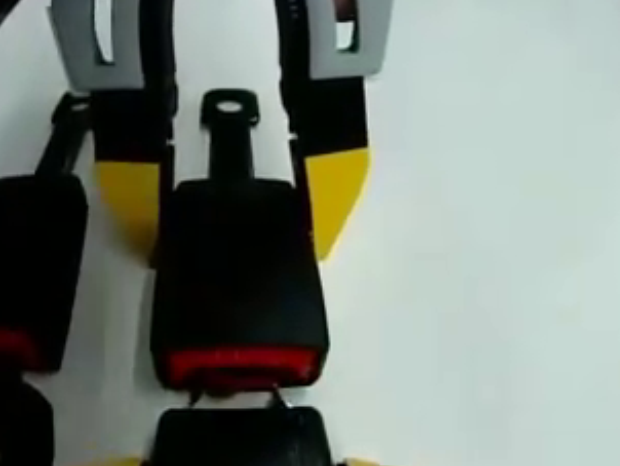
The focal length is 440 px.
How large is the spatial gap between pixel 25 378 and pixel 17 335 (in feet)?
0.10

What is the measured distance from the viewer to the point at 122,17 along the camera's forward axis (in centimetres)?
10.0

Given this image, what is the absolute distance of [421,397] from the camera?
15.3 cm

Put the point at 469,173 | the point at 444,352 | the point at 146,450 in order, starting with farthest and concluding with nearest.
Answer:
the point at 469,173 → the point at 444,352 → the point at 146,450

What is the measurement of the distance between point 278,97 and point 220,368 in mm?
164

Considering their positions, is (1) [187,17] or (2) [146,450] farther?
(1) [187,17]

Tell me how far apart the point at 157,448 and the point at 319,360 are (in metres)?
0.06

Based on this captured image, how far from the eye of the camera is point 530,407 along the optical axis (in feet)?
0.52

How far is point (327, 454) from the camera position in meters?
0.11

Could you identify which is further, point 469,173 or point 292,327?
point 469,173

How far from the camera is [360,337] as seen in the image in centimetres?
16.3

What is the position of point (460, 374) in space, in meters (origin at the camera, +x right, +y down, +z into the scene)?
(0.062, 0.055, 0.161)

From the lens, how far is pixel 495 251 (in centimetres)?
20.1

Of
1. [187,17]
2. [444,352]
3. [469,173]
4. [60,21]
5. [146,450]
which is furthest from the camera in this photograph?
[187,17]

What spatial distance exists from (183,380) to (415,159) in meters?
0.16

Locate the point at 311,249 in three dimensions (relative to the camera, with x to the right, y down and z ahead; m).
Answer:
(0.000, 0.006, 0.149)

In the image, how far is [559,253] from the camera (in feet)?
0.69

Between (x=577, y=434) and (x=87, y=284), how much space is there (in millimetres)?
221

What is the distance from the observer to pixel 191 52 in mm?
256

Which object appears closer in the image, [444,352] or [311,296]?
[311,296]

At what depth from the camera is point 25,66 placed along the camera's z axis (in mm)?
232

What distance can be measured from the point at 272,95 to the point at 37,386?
0.623ft

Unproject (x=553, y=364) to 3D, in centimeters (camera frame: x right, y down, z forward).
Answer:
(11.3, 5.7, 17.1)
